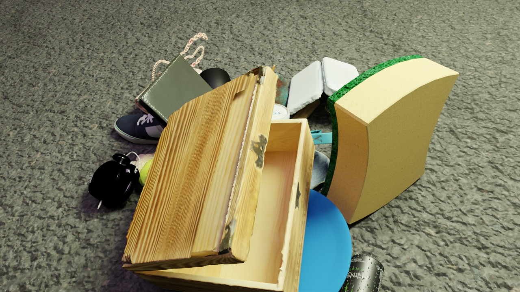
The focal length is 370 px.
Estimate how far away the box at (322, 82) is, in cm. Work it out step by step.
Endpoints: (286, 105), (357, 70)
Actual size: about 18.3 cm
Apparent size = sqrt((357 - 286)^2 + (105 - 70)^2) = 79 px
Distance from the camera = focal length * actual size / apparent size = 370 * 18.3 / 79 = 85.7 cm
